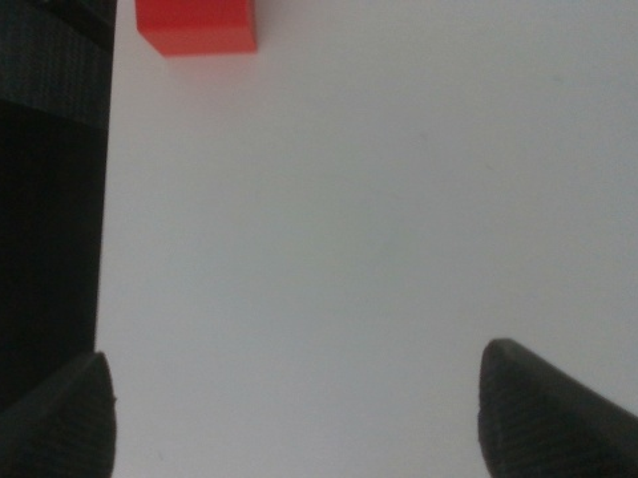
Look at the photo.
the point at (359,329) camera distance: 13 in.
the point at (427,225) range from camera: 13 in.
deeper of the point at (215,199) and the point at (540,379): The point at (215,199).
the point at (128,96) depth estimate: 13 in.
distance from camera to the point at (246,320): 13 in.
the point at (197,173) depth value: 13 in.
